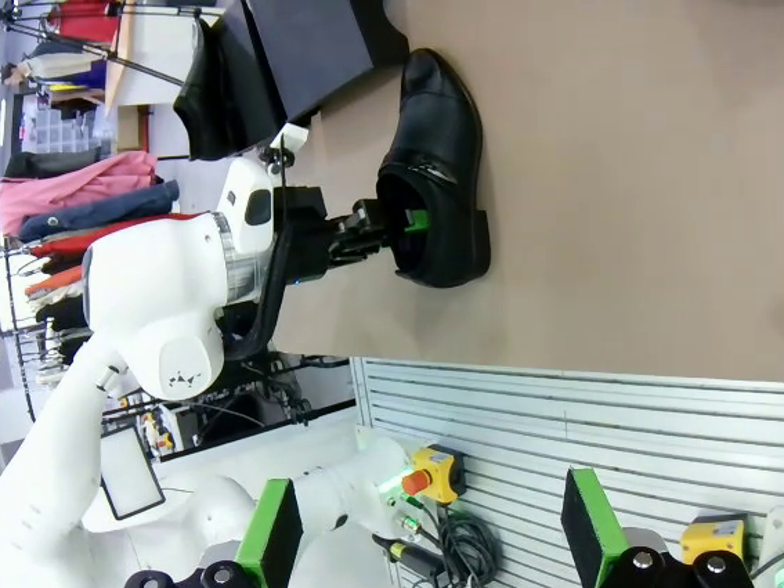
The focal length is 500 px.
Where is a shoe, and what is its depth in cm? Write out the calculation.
Position in the image: (427, 179)
Endpoints: (379, 172), (479, 165)
Apparent span = sqrt((479 - 379)**2 + (172 - 165)**2) = 100 px
Physical span ~ 10.2 cm
Depth = focal length * physical span / apparent span = 500 * 10.2 / 100 = 51.0 cm
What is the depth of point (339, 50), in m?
0.53
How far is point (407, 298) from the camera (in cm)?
65.0
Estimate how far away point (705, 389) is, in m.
0.50
